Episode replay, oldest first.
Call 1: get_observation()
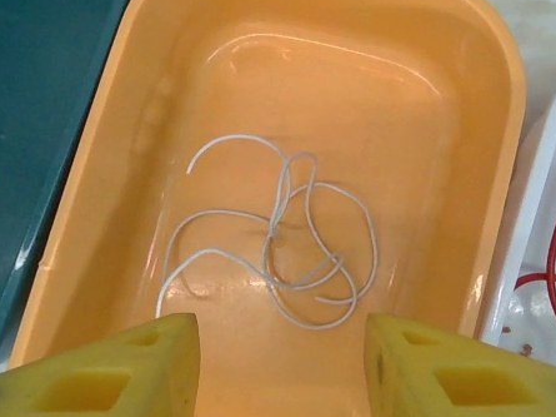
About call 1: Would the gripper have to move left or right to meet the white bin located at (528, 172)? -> Right.
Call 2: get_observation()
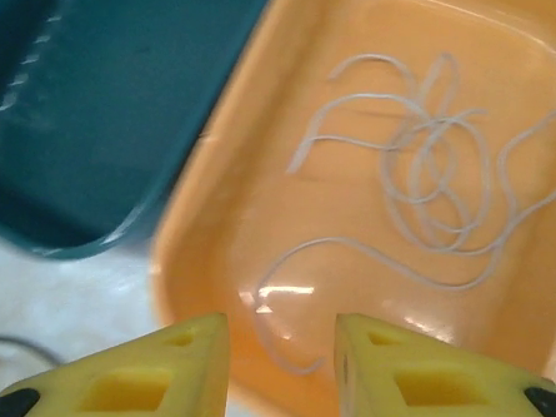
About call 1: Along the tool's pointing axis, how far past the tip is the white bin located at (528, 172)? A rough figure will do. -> 3 inches.
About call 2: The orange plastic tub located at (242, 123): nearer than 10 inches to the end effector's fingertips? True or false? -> True.
